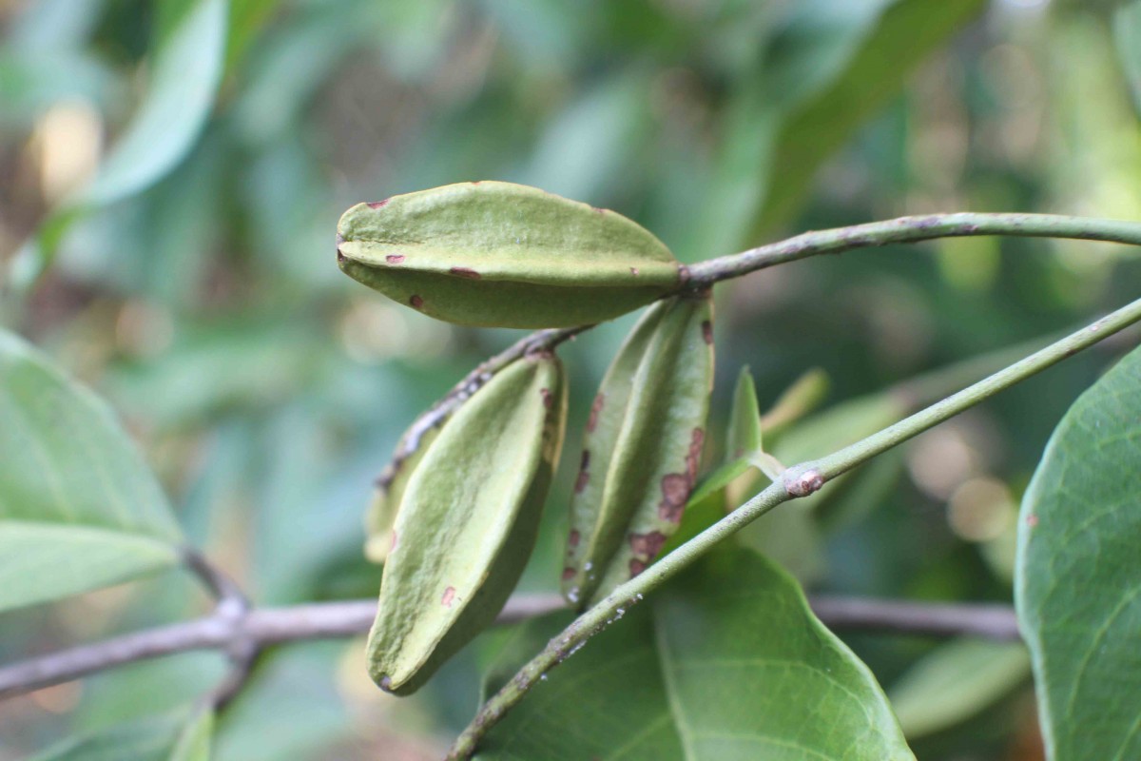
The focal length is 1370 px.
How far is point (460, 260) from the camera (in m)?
0.132
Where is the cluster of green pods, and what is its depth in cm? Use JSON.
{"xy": [523, 408], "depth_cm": 14.2}
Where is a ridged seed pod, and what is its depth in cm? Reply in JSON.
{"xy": [504, 257], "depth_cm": 13.3}
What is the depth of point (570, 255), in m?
0.135
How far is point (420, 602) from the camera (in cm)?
13.3
